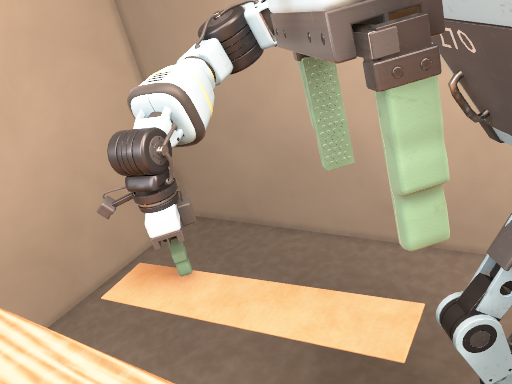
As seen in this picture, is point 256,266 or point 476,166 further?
point 256,266

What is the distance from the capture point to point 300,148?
2064mm

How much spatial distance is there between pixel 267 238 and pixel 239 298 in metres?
1.60

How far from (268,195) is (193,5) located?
35.23 inches

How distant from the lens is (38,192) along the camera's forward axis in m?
2.03

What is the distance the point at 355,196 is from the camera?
2024mm

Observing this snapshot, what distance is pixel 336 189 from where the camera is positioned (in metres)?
2.06

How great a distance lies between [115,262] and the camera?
2.36 m

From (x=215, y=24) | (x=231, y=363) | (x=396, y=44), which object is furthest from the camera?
(x=231, y=363)

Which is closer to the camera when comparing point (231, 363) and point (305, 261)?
point (231, 363)

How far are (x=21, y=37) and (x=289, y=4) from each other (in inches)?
79.14

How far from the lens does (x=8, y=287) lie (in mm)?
1954

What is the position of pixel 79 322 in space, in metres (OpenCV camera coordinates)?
(-0.748, 0.553, 2.076)

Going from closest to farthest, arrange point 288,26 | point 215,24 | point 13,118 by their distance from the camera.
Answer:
point 288,26, point 215,24, point 13,118

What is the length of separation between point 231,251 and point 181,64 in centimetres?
156.8

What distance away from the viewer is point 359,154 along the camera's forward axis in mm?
1913

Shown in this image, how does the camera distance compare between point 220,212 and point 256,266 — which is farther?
point 220,212

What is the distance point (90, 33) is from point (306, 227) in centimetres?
130.2

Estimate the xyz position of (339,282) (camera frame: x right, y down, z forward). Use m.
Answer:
(0.321, 0.348, 1.884)

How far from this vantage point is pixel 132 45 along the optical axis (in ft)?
7.65

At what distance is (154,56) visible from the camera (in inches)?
89.98

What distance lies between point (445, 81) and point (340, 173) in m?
0.57

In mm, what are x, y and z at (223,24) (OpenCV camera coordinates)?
(-56, -287, 839)
